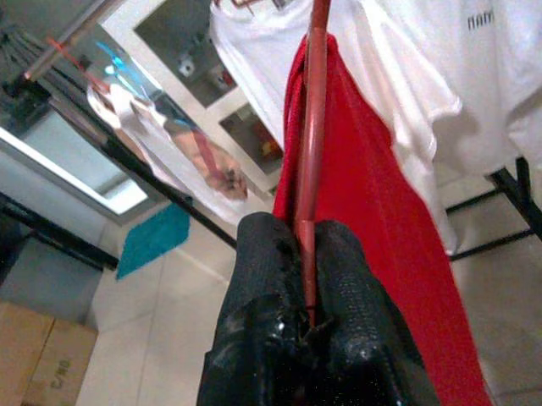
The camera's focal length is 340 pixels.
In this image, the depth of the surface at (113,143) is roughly 62.5 cm.
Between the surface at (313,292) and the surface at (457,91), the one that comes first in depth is the surface at (313,292).
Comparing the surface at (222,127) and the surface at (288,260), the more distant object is the surface at (222,127).
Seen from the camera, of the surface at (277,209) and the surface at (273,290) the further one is the surface at (277,209).
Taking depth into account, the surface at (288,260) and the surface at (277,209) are 3.4 cm apart.
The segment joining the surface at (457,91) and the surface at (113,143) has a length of 57.9 cm.
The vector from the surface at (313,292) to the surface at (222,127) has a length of 102.3 cm.
